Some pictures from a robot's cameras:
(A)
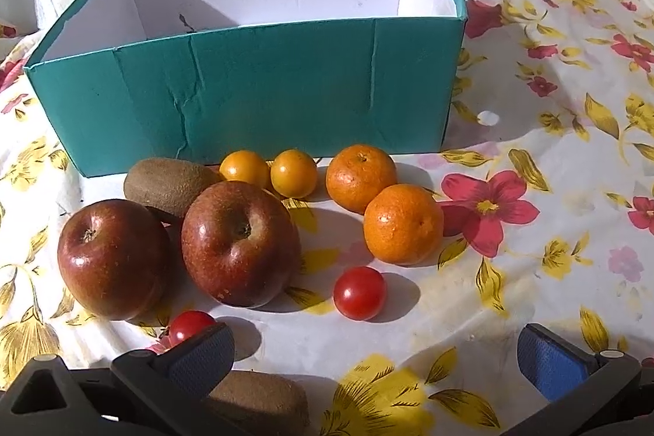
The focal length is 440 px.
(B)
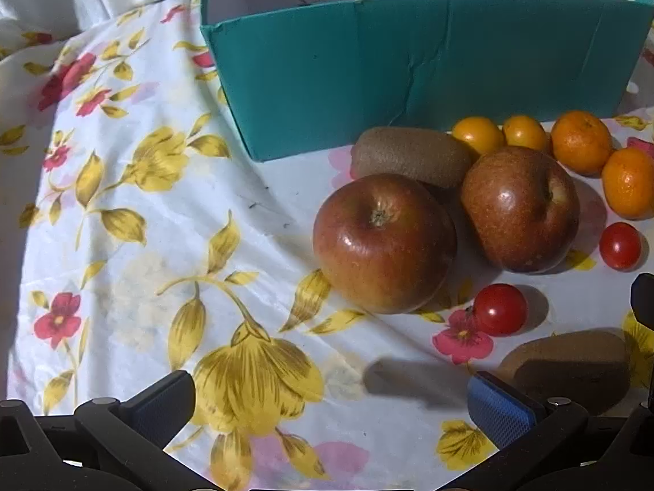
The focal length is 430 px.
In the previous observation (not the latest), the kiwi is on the left.
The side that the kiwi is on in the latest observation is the right.
